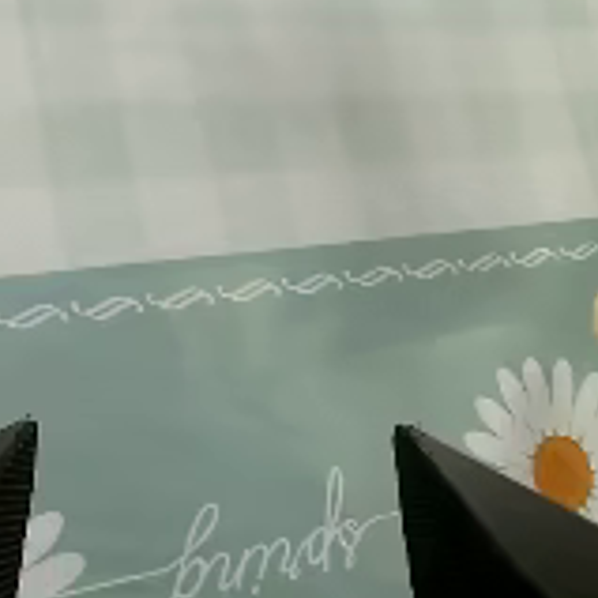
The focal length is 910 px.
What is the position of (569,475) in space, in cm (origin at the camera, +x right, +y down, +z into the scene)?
(13.8, 9.1, 47.2)

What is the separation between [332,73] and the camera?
0.465m

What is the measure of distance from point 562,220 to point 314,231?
15.4 centimetres

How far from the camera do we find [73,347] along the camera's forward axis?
37.5 centimetres

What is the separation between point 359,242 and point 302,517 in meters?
0.136

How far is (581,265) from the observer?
0.508 m

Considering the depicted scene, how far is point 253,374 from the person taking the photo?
40.9cm

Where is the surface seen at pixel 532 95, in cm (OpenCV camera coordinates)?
(13.0, -11.4, 52.1)

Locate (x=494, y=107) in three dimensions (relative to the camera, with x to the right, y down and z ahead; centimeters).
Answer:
(10.7, -10.5, 50.7)

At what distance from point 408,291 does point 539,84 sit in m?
0.159

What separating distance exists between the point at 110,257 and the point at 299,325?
0.307 feet

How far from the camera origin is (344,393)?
0.426 meters

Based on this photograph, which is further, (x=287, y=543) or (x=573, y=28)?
(x=573, y=28)

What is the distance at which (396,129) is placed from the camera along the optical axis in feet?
1.558

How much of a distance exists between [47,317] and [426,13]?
271 mm

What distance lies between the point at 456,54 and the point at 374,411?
8.13 inches

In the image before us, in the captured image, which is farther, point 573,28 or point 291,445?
point 573,28

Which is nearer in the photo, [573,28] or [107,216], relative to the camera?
[107,216]

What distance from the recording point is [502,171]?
0.499m

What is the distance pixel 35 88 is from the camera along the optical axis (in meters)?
0.393

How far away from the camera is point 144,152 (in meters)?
0.410
